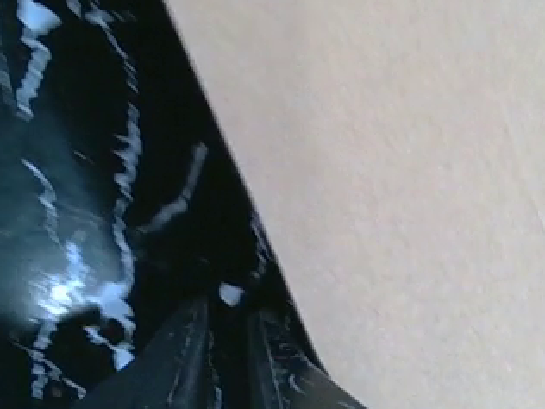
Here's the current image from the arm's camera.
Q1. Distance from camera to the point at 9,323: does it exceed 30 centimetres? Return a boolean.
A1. false

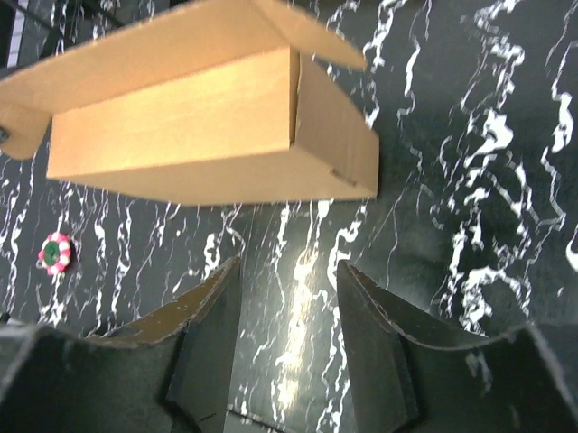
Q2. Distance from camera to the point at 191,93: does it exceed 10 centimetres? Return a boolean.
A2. true

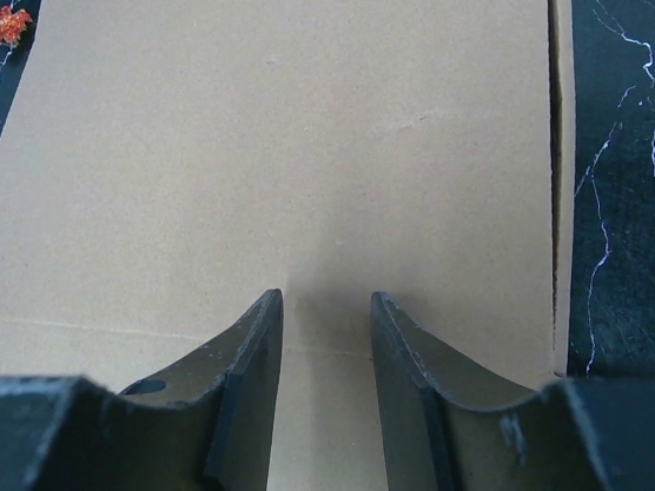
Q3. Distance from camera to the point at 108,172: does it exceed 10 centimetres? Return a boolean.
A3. true

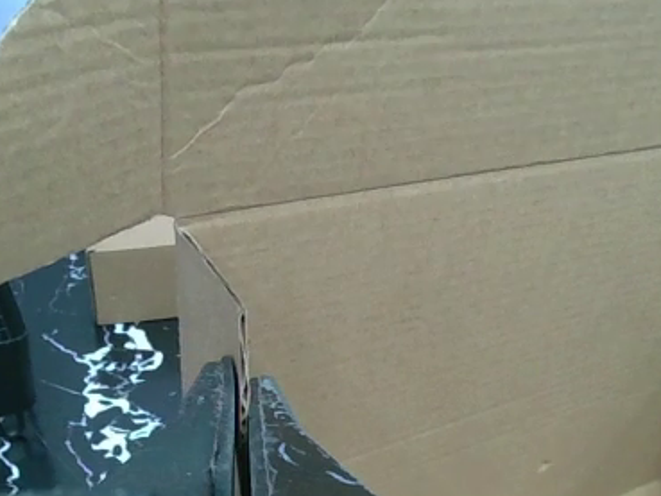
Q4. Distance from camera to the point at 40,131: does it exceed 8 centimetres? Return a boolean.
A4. true

